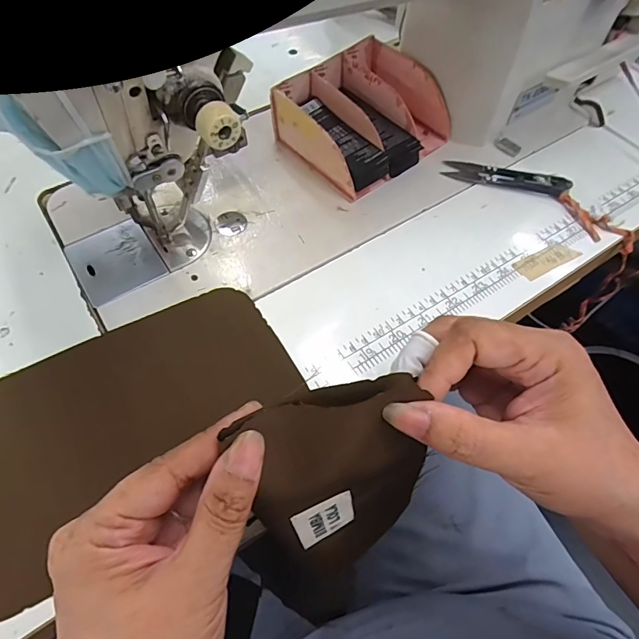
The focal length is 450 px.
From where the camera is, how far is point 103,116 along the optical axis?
21.6 centimetres

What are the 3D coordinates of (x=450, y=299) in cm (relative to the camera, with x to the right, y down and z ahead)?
(9.2, -1.4, 31.8)

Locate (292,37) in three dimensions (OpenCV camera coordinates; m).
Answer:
(-0.029, -0.299, 0.479)

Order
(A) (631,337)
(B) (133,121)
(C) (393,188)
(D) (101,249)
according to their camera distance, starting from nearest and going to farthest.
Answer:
(B) (133,121), (D) (101,249), (C) (393,188), (A) (631,337)

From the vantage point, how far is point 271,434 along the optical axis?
19.4cm

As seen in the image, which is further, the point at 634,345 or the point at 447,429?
the point at 634,345

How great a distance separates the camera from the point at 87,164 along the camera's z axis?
0.235 metres

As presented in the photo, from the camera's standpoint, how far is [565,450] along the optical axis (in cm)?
18.7

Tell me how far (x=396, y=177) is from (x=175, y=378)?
0.777 ft

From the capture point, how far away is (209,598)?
6.43 inches

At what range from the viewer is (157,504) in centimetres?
17.9

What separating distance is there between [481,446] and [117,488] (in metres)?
0.148

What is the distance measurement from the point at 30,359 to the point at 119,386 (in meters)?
0.063

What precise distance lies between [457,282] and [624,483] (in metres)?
0.170

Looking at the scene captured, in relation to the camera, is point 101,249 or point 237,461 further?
point 101,249

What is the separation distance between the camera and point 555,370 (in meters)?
0.191

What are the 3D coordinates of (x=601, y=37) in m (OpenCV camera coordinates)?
(0.238, -0.238, 0.381)

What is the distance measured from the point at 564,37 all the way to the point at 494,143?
87mm

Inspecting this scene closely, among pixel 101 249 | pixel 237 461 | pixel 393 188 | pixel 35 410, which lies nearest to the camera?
pixel 237 461

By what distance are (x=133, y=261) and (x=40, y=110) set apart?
0.462ft

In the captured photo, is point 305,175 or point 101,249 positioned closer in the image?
point 101,249

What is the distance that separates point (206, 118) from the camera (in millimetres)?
213

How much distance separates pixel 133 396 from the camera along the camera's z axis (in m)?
0.274
